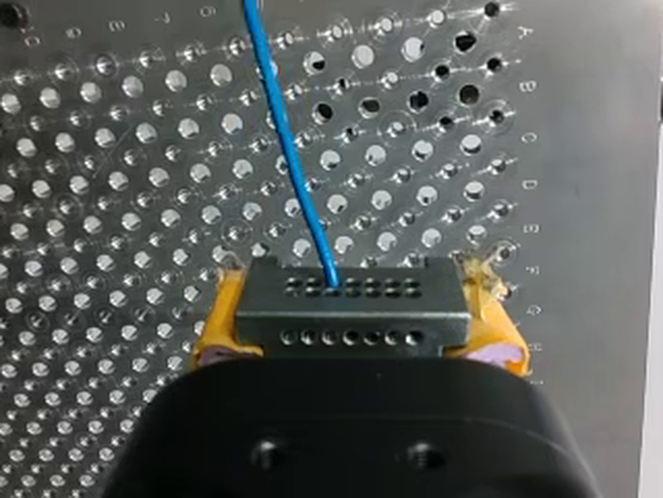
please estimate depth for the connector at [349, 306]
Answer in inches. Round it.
4

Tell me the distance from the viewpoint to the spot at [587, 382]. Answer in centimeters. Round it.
32

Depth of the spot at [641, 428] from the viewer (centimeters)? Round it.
33

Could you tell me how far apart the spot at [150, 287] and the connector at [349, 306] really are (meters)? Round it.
0.22

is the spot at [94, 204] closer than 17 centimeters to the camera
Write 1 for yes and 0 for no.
0

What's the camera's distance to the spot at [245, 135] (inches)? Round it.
11

